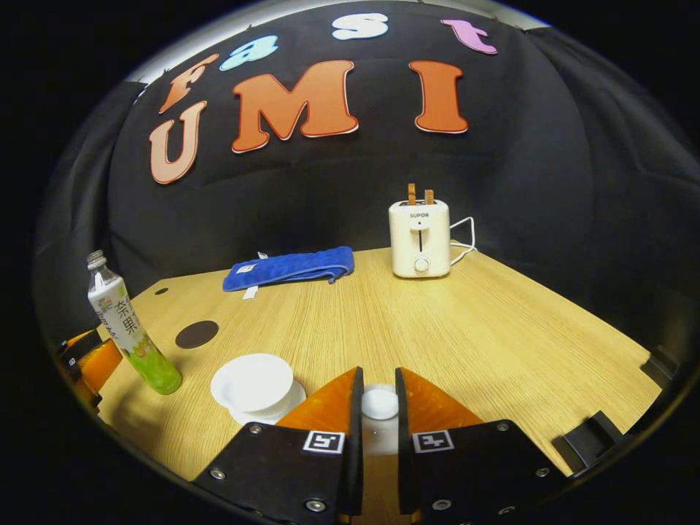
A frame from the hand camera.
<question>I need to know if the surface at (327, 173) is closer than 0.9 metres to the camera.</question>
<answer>yep</answer>
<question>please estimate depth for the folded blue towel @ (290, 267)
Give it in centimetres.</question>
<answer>59 centimetres</answer>
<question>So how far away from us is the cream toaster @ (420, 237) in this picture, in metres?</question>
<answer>0.46 metres</answer>
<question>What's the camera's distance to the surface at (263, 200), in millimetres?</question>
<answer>671 millimetres</answer>
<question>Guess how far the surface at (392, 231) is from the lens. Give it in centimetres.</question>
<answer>49 centimetres</answer>
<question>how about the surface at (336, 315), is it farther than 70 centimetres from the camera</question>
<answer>nope</answer>
